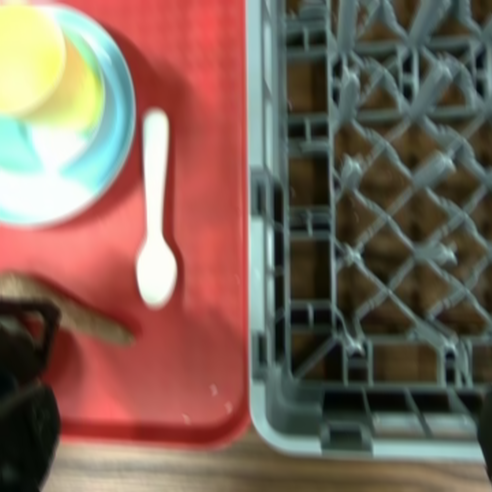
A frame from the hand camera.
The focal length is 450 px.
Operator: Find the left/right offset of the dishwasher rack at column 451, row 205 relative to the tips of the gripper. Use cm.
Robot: Looks like 14.0 centimetres right.
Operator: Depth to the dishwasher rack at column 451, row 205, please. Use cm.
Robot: The dishwasher rack at column 451, row 205 sits about 34.1 centimetres away.
